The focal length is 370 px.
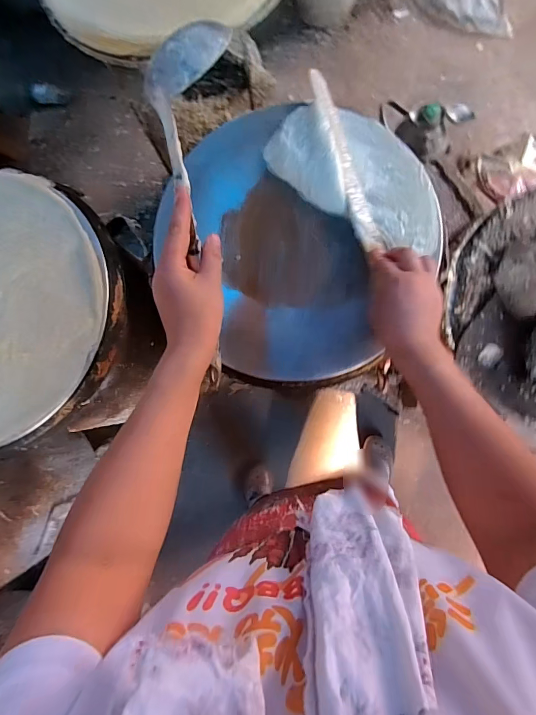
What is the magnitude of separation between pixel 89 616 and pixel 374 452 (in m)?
1.02

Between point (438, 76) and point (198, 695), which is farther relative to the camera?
point (438, 76)

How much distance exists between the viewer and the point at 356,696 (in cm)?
17.2

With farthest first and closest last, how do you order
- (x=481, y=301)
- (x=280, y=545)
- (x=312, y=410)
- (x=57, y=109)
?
(x=57, y=109) > (x=312, y=410) > (x=481, y=301) > (x=280, y=545)

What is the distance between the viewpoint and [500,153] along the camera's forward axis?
1097mm

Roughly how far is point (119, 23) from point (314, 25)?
3.967ft

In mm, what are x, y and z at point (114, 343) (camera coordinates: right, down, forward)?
(-199, -17, 483)

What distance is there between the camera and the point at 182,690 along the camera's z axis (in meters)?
0.15

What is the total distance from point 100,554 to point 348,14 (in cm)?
187.9

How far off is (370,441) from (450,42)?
1490 millimetres

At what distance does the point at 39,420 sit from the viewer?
46.0 centimetres

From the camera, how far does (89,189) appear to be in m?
1.38

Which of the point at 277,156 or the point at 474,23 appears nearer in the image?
the point at 277,156

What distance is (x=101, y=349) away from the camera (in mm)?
471

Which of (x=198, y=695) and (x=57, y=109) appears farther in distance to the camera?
(x=57, y=109)

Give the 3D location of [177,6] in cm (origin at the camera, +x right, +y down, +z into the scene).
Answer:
(-14.6, -56.6, 60.3)

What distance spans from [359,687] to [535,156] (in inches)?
53.00

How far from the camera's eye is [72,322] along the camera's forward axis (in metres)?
0.47

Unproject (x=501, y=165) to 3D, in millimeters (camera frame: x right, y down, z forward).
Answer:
(670, -549, 1072)

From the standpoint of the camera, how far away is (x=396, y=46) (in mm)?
1418

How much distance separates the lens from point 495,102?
136.5 cm

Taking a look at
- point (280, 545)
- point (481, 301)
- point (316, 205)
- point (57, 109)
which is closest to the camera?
point (280, 545)

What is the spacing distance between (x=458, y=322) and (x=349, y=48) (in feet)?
4.70
